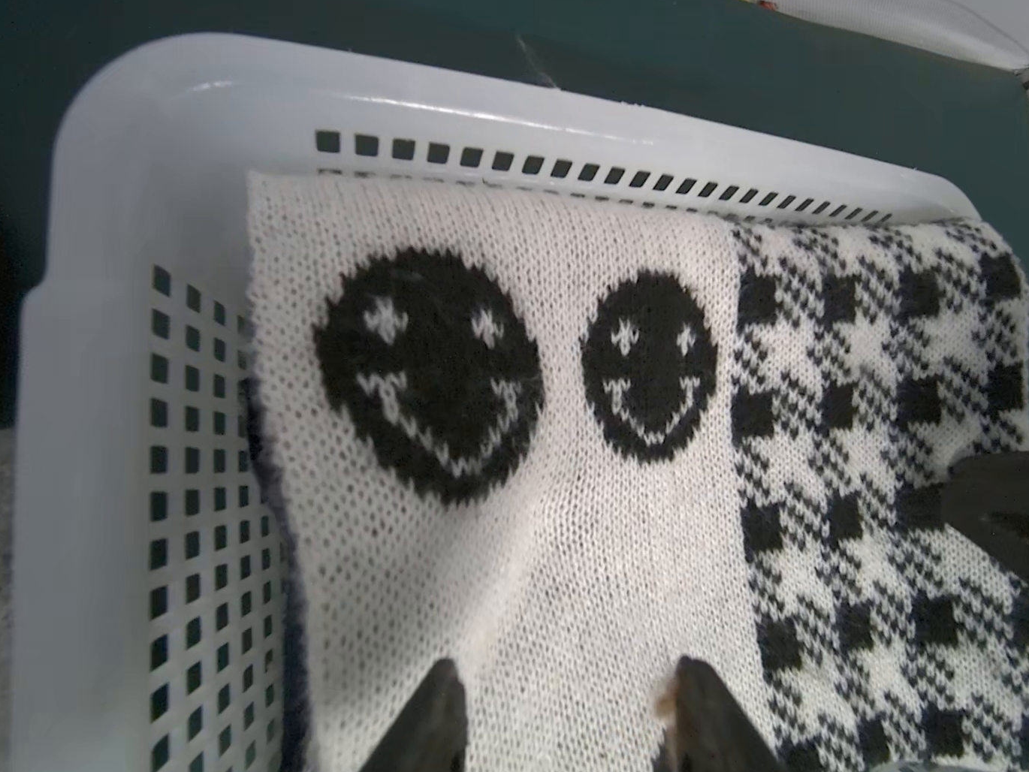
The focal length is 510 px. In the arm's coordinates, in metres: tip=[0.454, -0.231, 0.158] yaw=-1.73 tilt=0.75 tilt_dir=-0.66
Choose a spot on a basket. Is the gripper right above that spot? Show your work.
Basket: at (211, 68)
Where the gripper would land: (500, 629)
Offset right in the picture ~ -0.079 m
Offset up in the picture ~ 0.132 m
Picture right, in the arm's axes = (cos(yaw), sin(yaw)) = (cos(-1.73), sin(-1.73)) = (-0.159, -0.987)
Picture up, in the arm's axes = (-sin(yaw), cos(yaw)) = (0.987, -0.159)
Move = offset right * picture right + offset up * picture up = -0.079 * (-0.159, -0.987) + 0.132 * (0.987, -0.159) = (0.143, 0.057) m
Target = tip + move = (0.454, -0.231) + (0.143, 0.057) = (0.597, -0.174) m
Distance to move = sqrt(0.143**2 + 0.057**2) = 0.154 m
Lined up (within 0.02 m)? 0.154 >= 0.02, so no
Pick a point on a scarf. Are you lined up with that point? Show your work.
Scarf: at (525, 553)
Where the gripper would land: (500, 629)
Offset right in the picture ~ 0.009 m
Offset up in the picture ~ 0.020 m
Picture right, in the arm's axes = (cos(yaw), sin(yaw)) = (cos(-1.73), sin(-1.73)) = (-0.159, -0.987)
Picture up, in the arm's axes = (-sin(yaw), cos(yaw)) = (0.987, -0.159)
Move = offset right * picture right + offset up * picture up = 0.009 * (-0.159, -0.987) + 0.020 * (0.987, -0.159) = (0.018, -0.012) m
Target = tip + move = (0.454, -0.231) + (0.018, -0.012) = (0.472, -0.243) m
Distance to move = sqrt(0.018**2 + (-0.012)**2) = 0.022 m
Lined up (within 0.02 m)? 0.022 >= 0.02, so no
